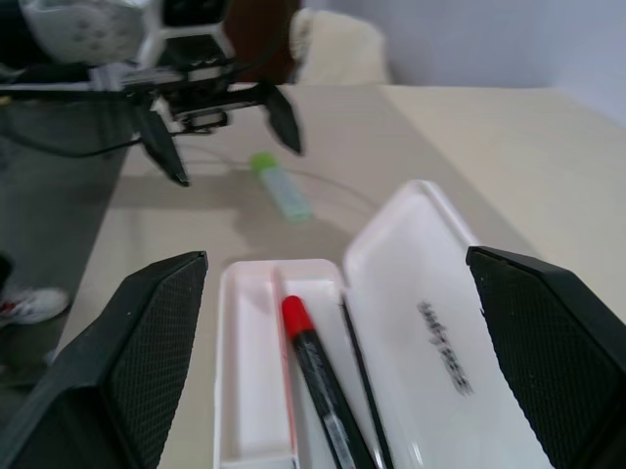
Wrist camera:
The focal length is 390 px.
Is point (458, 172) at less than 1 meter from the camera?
yes

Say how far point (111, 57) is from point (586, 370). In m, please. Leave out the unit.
0.358

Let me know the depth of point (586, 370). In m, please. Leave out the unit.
0.061

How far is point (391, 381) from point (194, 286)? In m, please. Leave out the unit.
0.179

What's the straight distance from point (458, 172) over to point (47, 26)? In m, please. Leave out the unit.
0.435

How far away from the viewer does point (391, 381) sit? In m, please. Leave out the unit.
0.232

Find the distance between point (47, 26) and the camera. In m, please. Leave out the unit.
0.279

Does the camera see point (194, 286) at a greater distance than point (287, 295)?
no

